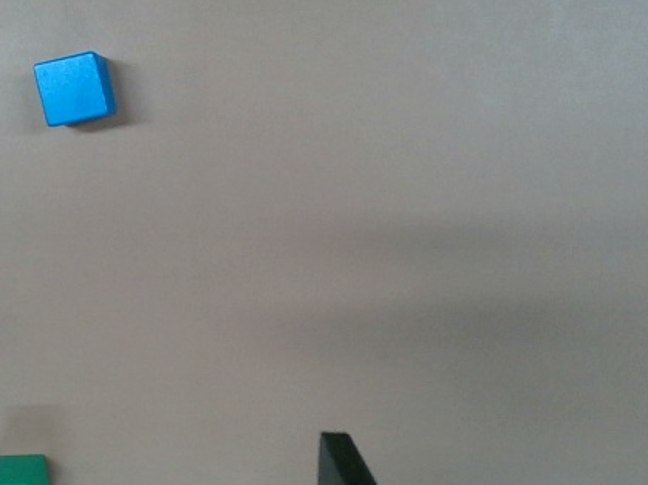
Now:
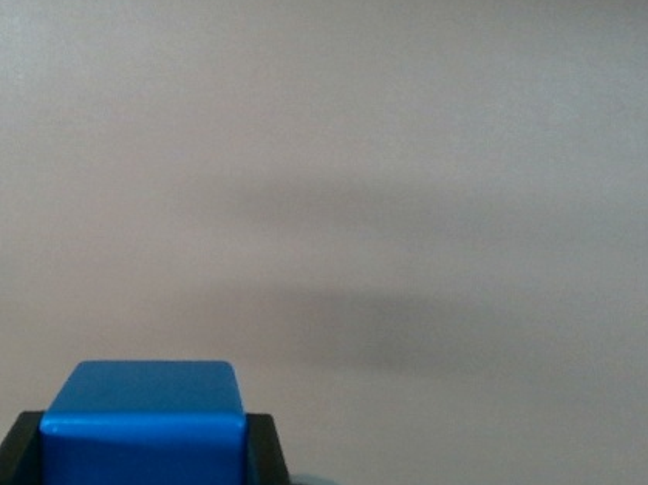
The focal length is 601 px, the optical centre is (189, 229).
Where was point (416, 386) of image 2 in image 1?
[258, 193]
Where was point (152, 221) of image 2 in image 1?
[19, 77]
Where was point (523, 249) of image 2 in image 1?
[325, 62]
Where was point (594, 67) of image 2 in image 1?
out of view
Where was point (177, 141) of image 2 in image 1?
[28, 7]
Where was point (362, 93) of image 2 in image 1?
out of view
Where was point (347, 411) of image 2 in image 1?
[204, 222]
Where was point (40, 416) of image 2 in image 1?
on the gripper
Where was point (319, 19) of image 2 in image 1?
out of view
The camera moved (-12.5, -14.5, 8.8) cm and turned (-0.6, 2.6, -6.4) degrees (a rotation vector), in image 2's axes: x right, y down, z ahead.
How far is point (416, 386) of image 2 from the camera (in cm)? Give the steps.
In image 1: (258, 193)
Lens distortion: small
Without the rotation = (258, 193) rotated by (0.6, -2.6, 6.4) degrees = (234, 193)
Disparity in y = 193 - 386 = -193 px
Pixels from centre = 193 - 229 = -36 px
Depth = (focal length * move down - pixels from centre * move ahead) / disparity = (601 * (-14.5) - (-36) * 8.8) / (-193) = (-8714.5 - (-316.8)) / (-193) = -8397.7 / (-193) = 43.5 cm
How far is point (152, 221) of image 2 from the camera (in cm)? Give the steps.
In image 1: (19, 77)
Lens distortion: small
Without the rotation = (19, 77) rotated by (0.6, -2.6, 6.4) degrees = (7, 48)
Disparity in y = 48 - 221 = -173 px
Pixels from centre = 48 - 229 = -181 px
Depth = (focal length * move down - pixels from centre * move ahead) / disparity = (601 * (-14.5) - (-181) * 8.8) / (-173) = (-8714.5 - (-1592.8)) / (-173) = -7121.7 / (-173) = 41.2 cm
